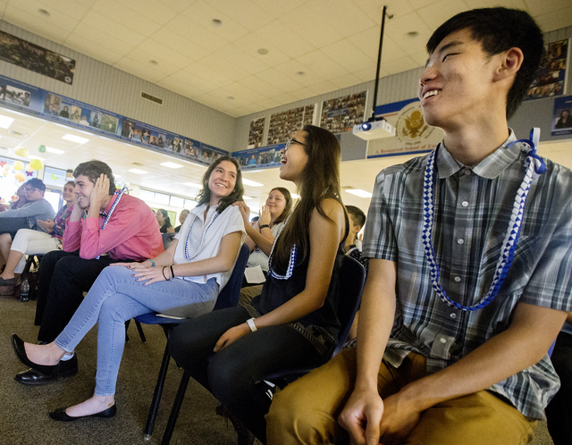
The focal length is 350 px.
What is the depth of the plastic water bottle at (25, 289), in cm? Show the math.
Edge pixels: (25, 277), (24, 301)
Actual span ≈ 23.9 cm
Span in pixels = √((25 − 24)² + (301 − 277)²) = 24 px
Depth = focal length × actual span ÷ span in pixels = 350 × 23.9 ÷ 24 = 348.5 cm
